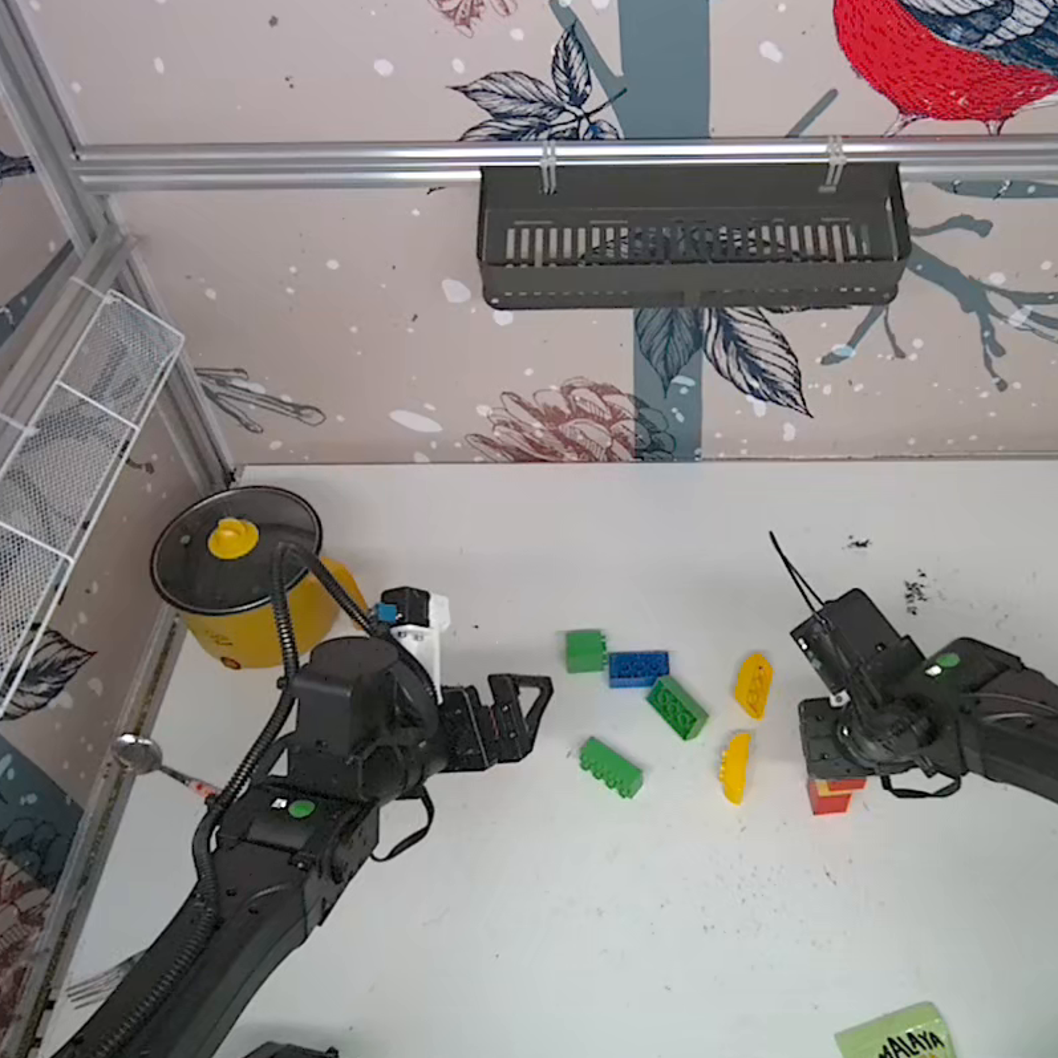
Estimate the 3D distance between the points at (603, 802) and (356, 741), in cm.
36.3
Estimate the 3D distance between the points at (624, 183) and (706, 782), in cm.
59.5
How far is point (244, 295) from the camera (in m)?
1.090
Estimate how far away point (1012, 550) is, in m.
1.158
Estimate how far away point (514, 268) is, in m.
0.944
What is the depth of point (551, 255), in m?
0.951
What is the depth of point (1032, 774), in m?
0.571
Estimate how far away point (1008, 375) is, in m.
1.185
